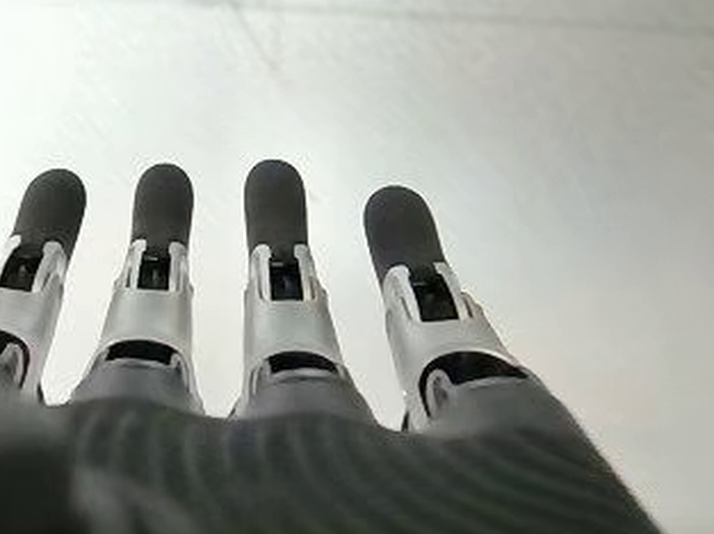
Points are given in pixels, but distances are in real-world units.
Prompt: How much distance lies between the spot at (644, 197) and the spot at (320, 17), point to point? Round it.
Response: Approximately 0.35 m.

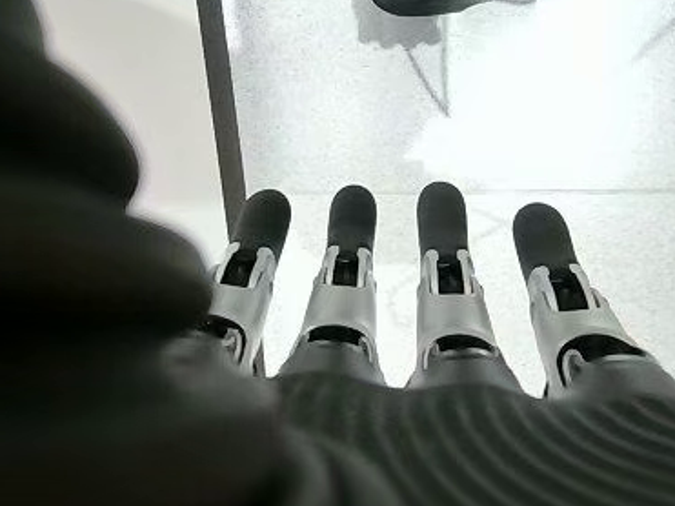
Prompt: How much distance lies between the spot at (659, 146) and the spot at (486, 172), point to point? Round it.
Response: Approximately 0.15 m.

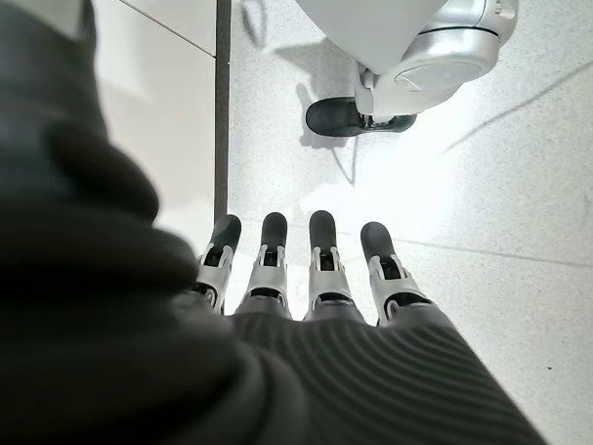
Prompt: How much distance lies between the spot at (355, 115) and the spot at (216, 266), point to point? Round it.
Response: Approximately 0.43 m.

